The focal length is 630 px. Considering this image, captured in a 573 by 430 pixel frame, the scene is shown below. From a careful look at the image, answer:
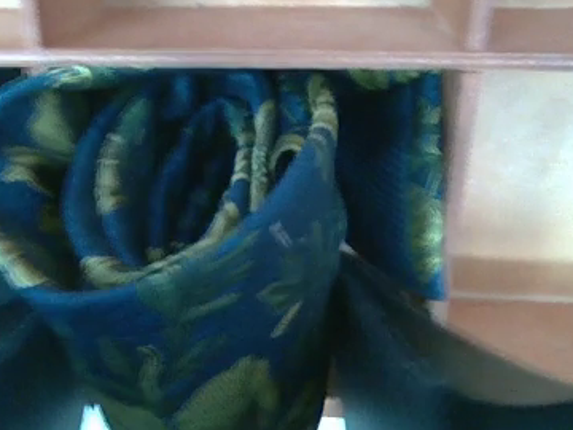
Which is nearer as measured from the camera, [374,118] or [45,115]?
[45,115]

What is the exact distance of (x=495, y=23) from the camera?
13.5 centimetres

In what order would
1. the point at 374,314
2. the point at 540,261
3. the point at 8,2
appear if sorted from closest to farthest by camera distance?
1. the point at 374,314
2. the point at 8,2
3. the point at 540,261

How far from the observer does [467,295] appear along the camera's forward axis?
0.193 m

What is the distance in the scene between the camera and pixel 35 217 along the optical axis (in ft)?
0.346

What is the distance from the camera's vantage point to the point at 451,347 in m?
0.090

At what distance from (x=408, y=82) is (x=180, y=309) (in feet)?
0.230

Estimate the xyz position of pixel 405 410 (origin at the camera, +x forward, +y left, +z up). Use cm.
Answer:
(7.5, -1.4, -2.3)

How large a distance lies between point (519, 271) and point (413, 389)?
0.421 feet

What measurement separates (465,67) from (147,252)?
0.215 ft

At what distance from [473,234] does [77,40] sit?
12.2cm

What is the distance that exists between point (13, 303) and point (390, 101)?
83 mm

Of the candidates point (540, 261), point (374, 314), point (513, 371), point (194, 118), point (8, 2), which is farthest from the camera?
point (540, 261)

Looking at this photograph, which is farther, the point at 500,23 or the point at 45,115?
the point at 500,23

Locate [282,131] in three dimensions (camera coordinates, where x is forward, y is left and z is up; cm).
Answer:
(11.5, 0.1, 1.6)

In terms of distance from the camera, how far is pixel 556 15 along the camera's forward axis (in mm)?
143

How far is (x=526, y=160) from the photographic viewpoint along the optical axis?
17.2 centimetres

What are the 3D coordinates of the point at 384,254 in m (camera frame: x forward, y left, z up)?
(0.138, -0.021, -0.008)

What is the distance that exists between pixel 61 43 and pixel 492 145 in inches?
4.44

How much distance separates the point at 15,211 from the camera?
4.05 inches

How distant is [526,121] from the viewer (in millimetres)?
165

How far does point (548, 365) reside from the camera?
16.9 centimetres
